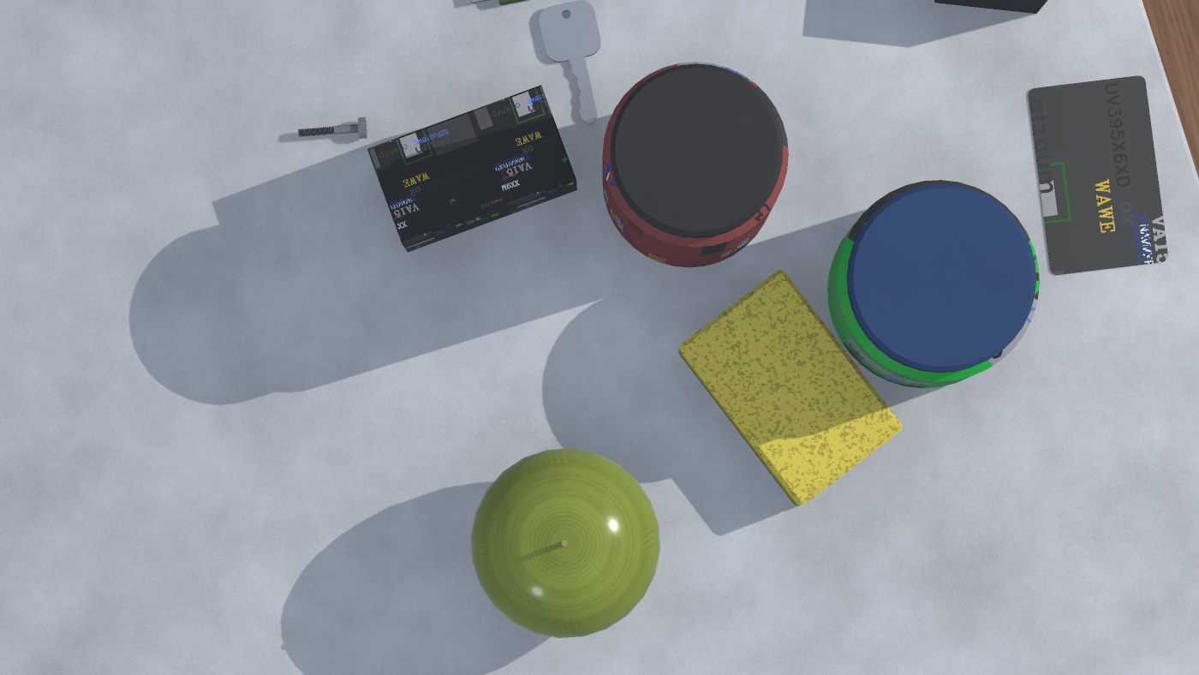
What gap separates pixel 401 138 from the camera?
1.64m

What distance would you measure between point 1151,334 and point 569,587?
0.30 m

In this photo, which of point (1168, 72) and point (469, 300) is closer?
point (469, 300)

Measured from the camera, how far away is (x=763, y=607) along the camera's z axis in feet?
5.52

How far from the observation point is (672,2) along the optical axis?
5.571 ft

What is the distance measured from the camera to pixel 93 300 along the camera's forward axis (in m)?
1.69

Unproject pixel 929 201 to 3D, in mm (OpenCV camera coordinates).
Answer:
(142, -58, 1594)

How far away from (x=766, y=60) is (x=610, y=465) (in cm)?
20.6

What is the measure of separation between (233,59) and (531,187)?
159mm

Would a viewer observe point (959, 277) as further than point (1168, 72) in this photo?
No

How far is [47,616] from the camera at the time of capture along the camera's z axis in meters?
1.68

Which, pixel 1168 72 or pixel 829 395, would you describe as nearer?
pixel 829 395

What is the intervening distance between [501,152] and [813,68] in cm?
15.6

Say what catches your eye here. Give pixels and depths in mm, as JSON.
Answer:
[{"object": "bolt", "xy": [337, 129], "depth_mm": 1688}, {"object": "sponge", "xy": [790, 388], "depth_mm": 1659}]

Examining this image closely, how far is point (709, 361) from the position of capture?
166.0 centimetres

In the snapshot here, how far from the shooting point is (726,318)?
166.1cm

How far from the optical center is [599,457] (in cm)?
163.7

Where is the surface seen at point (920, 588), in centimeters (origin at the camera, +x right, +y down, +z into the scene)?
(14.5, 11.4, 168.4)
